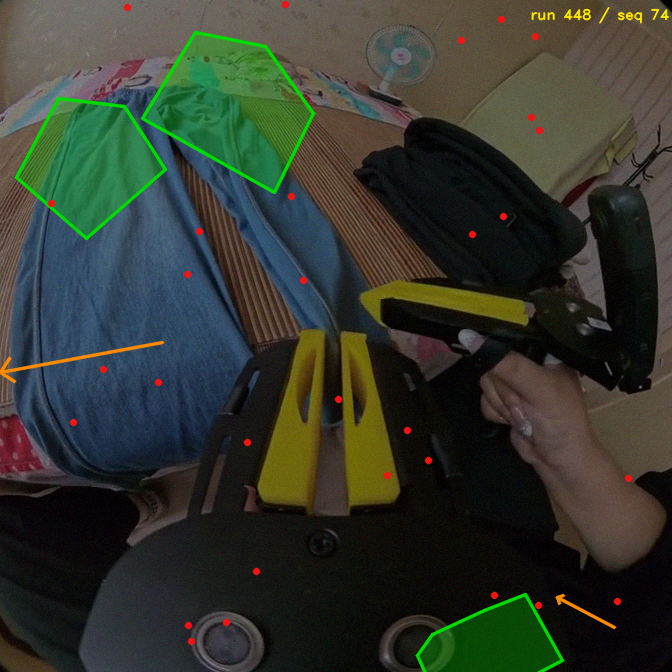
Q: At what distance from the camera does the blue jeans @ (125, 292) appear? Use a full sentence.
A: In camera coordinates, the blue jeans @ (125, 292) have a depth of 20.3 cm.
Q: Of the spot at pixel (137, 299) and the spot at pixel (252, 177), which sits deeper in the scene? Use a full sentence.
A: Of the spot at pixel (137, 299) and the spot at pixel (252, 177), the one farther from the camera is the spot at pixel (252, 177).
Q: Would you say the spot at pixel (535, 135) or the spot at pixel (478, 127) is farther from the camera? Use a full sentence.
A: In this photo, of the spot at pixel (535, 135) and the spot at pixel (478, 127), the more distant one is the spot at pixel (478, 127).
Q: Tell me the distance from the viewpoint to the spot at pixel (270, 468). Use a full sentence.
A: The depth at the spot at pixel (270, 468) is 6.6 cm.
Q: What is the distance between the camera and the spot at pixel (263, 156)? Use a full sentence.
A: The spot at pixel (263, 156) has a depth from the camera of 37.8 cm.
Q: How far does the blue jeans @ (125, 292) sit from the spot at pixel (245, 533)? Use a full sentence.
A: The blue jeans @ (125, 292) lie at a distance from the spot at pixel (245, 533) of about 25.4 cm.
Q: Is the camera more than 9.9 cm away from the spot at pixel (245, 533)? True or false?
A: False.
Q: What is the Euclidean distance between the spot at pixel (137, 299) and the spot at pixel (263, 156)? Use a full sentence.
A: Going straight from the spot at pixel (137, 299) to the spot at pixel (263, 156) covers 32.5 cm.
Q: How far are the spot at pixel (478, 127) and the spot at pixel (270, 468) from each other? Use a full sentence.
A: The distance separating the spot at pixel (478, 127) and the spot at pixel (270, 468) is roughly 238.7 cm.
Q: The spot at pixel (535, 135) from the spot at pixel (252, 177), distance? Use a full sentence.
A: Between the spot at pixel (535, 135) and the spot at pixel (252, 177), the distance is 201.5 cm.
